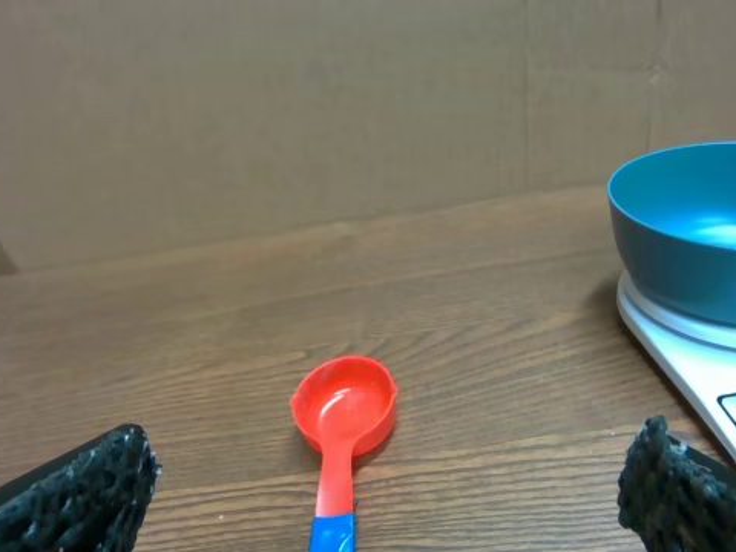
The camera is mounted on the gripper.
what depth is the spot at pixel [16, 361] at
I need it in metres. 0.474 metres
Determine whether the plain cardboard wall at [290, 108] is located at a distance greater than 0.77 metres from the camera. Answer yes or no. No
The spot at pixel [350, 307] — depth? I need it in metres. 0.448 metres
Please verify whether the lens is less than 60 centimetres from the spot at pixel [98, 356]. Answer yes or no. Yes
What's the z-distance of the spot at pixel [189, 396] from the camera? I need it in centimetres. 38.3 centimetres
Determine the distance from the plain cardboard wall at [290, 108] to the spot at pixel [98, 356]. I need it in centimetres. 31.8 centimetres
